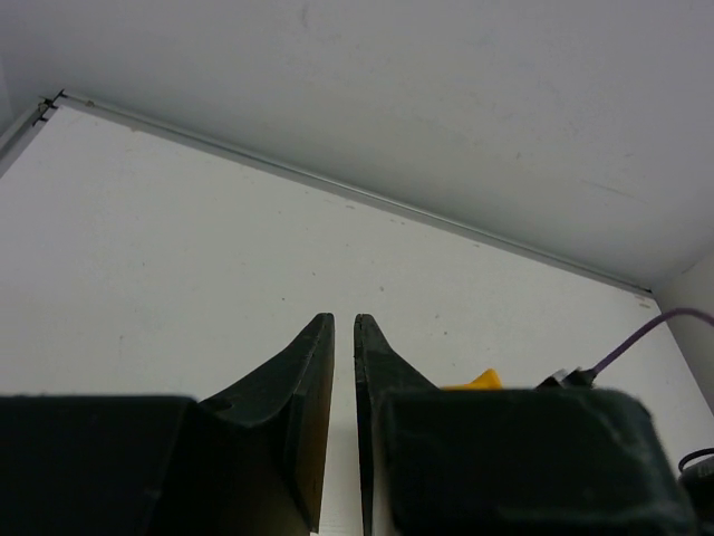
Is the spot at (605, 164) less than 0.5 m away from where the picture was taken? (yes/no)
No
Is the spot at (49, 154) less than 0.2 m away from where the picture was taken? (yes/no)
No
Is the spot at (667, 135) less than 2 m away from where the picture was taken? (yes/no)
Yes
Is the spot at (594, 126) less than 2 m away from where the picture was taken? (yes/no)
Yes
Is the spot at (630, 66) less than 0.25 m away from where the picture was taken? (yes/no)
No
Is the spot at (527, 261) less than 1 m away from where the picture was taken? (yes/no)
Yes
